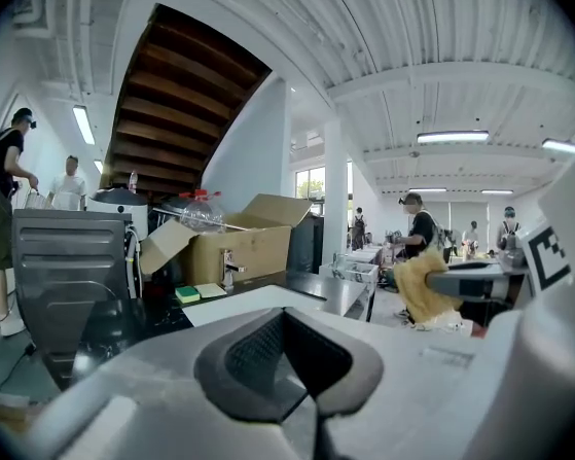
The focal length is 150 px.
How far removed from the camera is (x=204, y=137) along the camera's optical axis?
157.2 centimetres

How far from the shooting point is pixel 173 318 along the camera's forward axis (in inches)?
12.96

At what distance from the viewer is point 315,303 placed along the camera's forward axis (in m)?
0.547

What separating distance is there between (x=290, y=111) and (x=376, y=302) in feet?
9.703

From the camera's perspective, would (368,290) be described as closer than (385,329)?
No

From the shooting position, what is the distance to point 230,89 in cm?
121.1

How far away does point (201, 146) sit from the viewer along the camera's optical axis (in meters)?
1.641

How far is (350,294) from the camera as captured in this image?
61.7 centimetres

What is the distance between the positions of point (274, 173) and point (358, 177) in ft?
14.484

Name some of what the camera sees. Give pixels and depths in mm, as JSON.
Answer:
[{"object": "sponge", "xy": [187, 294], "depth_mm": 440}]

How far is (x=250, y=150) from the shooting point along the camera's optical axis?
1471 millimetres

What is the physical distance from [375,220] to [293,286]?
4.848 metres

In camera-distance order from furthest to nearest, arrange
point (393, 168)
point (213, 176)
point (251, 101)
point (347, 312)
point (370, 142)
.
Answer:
point (393, 168)
point (370, 142)
point (213, 176)
point (251, 101)
point (347, 312)

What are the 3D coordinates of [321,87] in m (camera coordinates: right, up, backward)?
(0.386, 1.519, -1.300)

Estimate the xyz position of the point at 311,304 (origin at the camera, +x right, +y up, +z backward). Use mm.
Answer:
(88, -271, -538)

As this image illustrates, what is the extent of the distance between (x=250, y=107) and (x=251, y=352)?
2160 mm

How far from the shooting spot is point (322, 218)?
1932mm

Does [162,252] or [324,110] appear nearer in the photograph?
[162,252]
